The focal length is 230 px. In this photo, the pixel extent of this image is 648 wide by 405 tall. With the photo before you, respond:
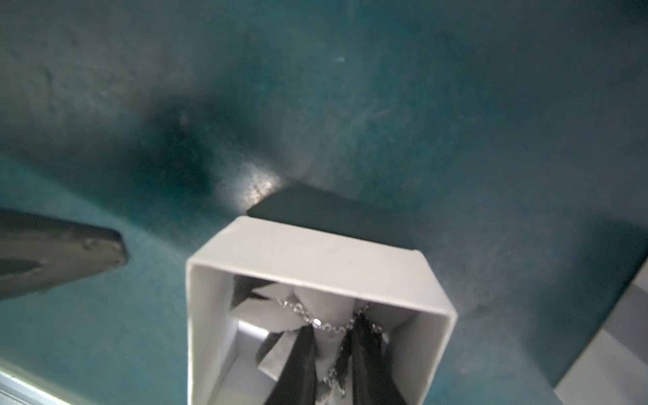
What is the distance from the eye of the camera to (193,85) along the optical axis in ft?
0.261

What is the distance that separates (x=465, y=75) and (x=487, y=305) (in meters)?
0.083

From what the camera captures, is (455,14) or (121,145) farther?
(121,145)

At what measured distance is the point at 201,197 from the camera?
0.091m

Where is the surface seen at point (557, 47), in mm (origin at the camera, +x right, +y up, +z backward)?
(67, 42, -67)

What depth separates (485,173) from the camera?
0.258 feet

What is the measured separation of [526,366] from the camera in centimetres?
9.9

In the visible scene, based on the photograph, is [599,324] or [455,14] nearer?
[455,14]

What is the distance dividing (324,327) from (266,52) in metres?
0.088

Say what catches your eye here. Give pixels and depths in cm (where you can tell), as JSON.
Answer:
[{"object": "necklace", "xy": [317, 320]}, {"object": "box", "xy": [315, 252], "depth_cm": 7.5}]

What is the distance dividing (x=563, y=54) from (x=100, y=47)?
0.150 meters

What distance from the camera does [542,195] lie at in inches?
3.11

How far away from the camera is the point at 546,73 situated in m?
0.069

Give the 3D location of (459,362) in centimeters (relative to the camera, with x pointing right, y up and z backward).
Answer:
(5.8, -6.9, -10.2)

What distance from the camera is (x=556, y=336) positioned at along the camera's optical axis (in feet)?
0.308

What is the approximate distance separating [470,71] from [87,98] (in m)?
0.135

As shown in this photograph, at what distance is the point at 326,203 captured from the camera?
0.087m
